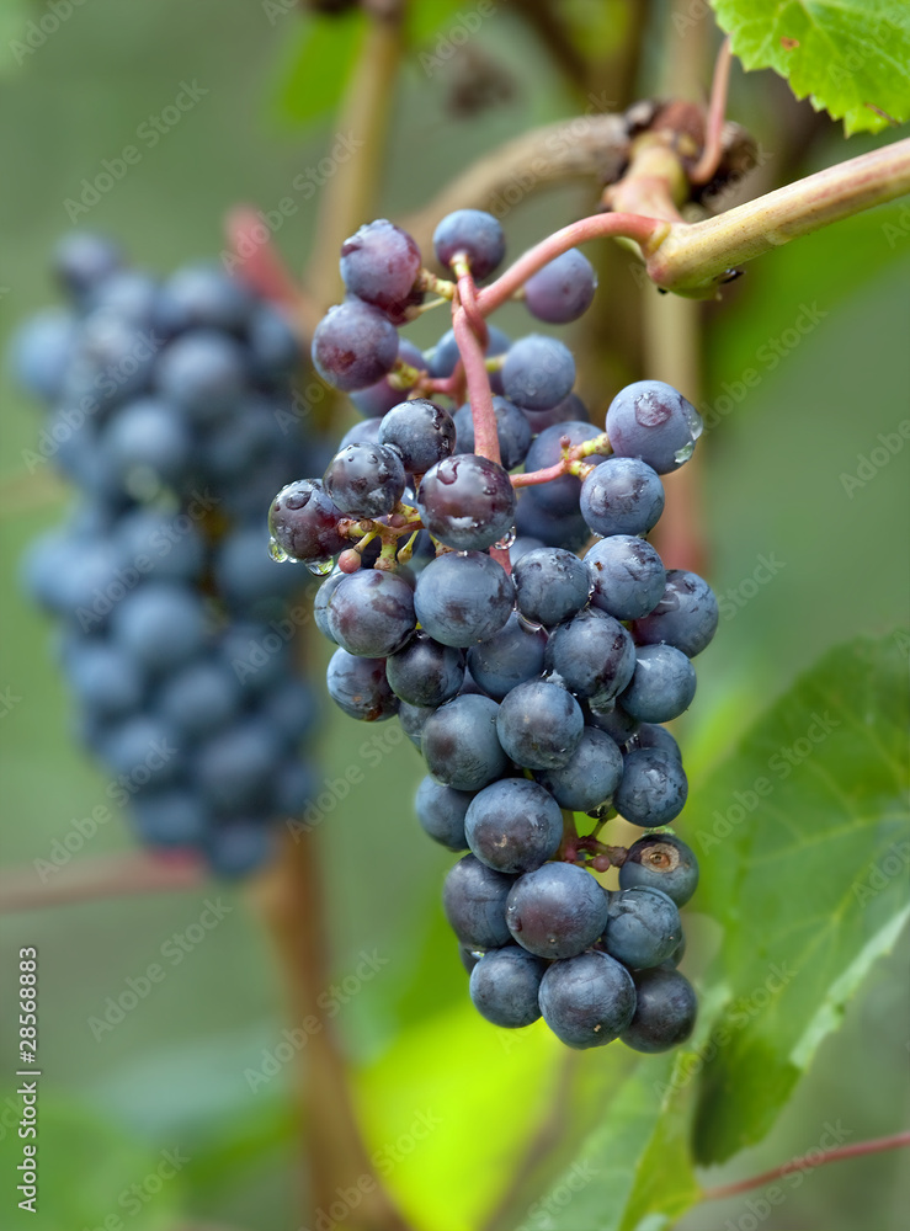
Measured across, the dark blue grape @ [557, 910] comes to 1.4cm.
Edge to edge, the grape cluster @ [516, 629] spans 5.7cm.
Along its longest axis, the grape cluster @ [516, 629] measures 12.4cm.
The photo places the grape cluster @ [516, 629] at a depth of 25.5cm.
